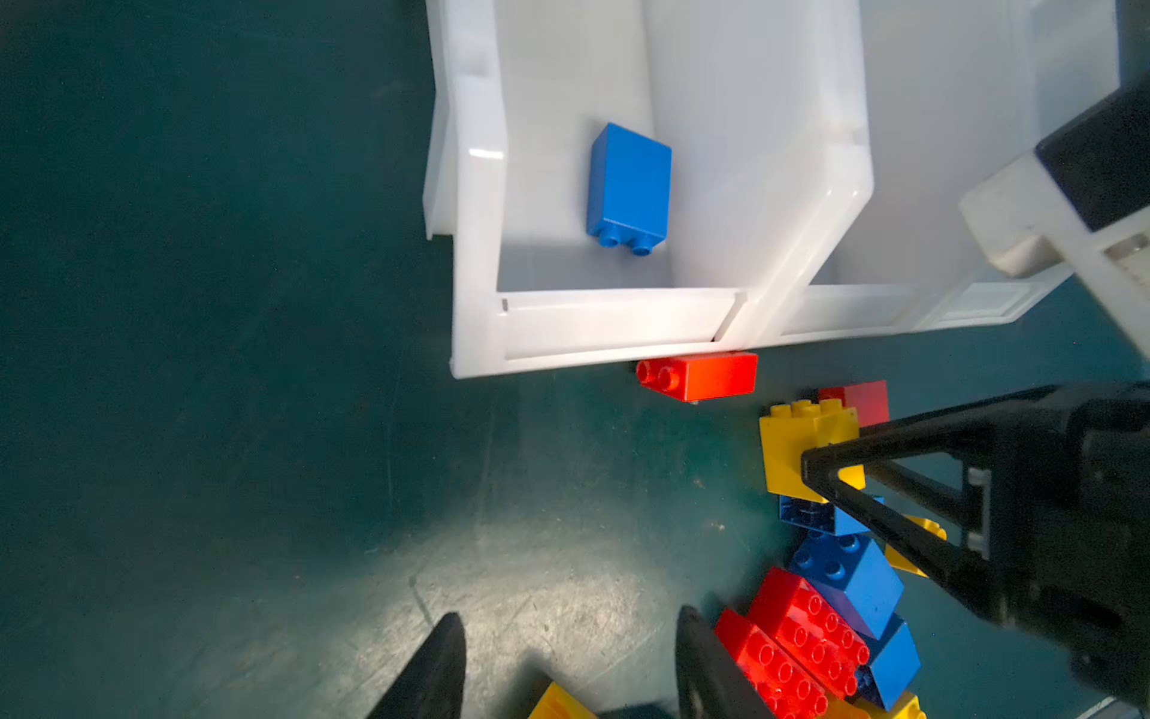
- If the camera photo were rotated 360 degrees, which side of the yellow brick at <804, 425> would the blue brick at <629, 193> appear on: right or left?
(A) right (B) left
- B
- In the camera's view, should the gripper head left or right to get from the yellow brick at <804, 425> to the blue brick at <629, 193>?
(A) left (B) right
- A
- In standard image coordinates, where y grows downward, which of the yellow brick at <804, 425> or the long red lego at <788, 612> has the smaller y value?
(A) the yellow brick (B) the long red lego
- A
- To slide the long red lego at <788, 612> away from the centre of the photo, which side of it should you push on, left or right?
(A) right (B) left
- B
